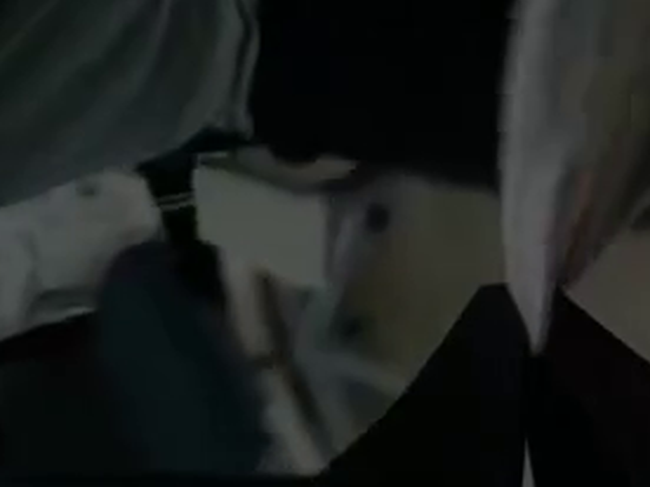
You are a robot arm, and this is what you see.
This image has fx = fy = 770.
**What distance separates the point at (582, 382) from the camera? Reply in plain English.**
The point at (582, 382) appears at a camera distance of 0.073 meters.

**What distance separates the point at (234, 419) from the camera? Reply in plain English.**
The point at (234, 419) appears at a camera distance of 1.514 meters.

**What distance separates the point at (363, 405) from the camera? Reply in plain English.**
The point at (363, 405) appears at a camera distance of 1.846 meters.

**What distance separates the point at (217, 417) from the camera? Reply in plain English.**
The point at (217, 417) appears at a camera distance of 1.495 meters.

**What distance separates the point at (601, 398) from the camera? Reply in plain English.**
The point at (601, 398) appears at a camera distance of 0.070 meters.

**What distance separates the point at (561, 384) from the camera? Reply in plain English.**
The point at (561, 384) appears at a camera distance of 0.076 meters.

